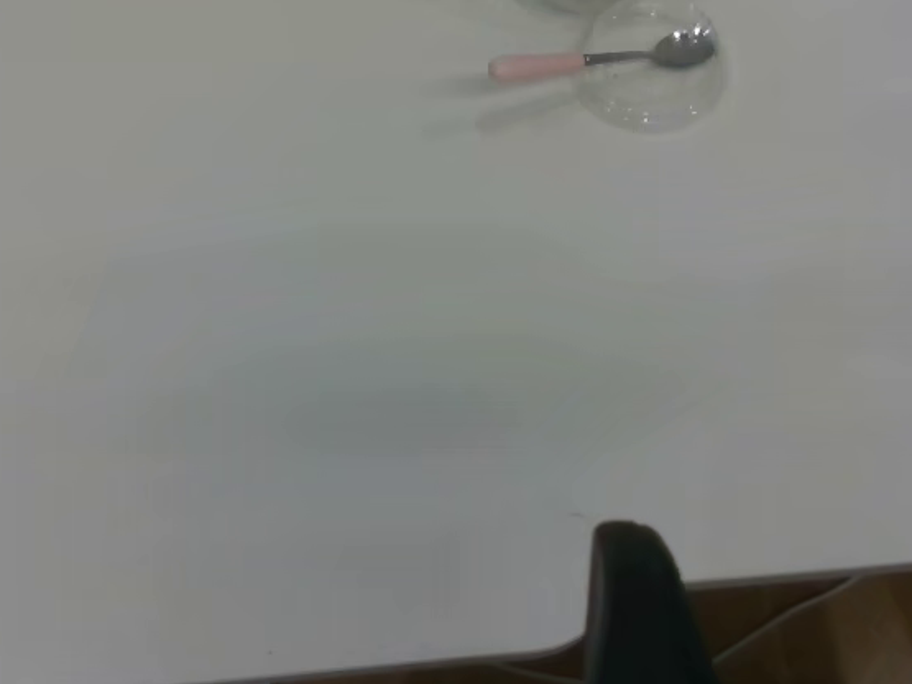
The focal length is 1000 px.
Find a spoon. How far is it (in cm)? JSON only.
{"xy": [682, 48], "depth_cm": 57.9}
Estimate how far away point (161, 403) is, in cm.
50.1
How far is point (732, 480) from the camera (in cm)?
47.9
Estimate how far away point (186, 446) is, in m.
0.492
